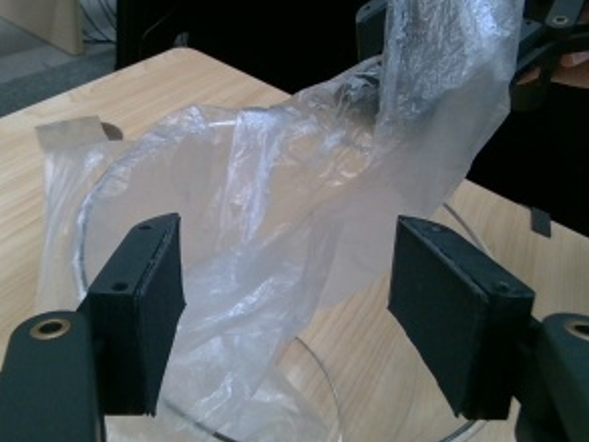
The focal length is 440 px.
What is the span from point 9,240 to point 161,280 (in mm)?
301

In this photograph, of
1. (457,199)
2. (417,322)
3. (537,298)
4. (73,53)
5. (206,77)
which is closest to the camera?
(417,322)

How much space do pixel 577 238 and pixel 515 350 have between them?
52.9cm

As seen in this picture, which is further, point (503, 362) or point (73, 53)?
point (73, 53)

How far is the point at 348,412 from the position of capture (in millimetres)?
295

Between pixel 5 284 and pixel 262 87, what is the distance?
40.7cm

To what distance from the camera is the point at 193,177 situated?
188 millimetres

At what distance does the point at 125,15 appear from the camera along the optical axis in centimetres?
139.9

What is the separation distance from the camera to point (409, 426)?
0.30 meters

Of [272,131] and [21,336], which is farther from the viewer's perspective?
[272,131]

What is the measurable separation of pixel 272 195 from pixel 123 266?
4.86 inches

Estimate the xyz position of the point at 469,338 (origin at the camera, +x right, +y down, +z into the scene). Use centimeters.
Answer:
(2.9, 2.0, 7.6)

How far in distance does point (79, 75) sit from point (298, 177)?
178.9cm

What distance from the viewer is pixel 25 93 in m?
1.49

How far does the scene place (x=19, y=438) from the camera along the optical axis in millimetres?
43

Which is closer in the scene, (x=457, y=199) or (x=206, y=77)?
(x=457, y=199)

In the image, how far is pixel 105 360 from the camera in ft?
0.23

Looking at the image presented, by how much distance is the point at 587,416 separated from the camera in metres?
0.05

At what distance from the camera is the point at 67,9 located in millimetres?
1643

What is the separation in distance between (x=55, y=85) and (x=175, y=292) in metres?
1.80

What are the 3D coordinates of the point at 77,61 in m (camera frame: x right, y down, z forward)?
(-0.905, -0.668, 1.733)

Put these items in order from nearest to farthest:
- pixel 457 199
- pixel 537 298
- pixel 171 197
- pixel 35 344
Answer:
pixel 35 344
pixel 171 197
pixel 537 298
pixel 457 199

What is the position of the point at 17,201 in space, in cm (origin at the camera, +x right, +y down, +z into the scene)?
(-23.1, -1.6, 34.1)
